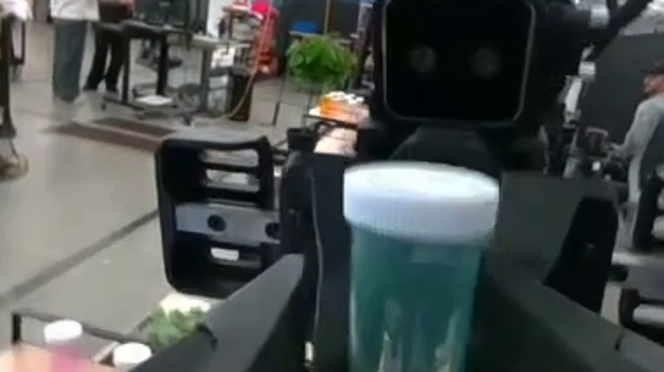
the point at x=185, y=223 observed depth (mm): 182
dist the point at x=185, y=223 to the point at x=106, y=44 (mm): 5888
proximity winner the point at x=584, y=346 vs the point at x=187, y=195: point at x=584, y=346
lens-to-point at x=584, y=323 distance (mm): 76
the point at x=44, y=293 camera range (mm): 2428
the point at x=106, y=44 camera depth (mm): 5503
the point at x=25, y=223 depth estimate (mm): 3055
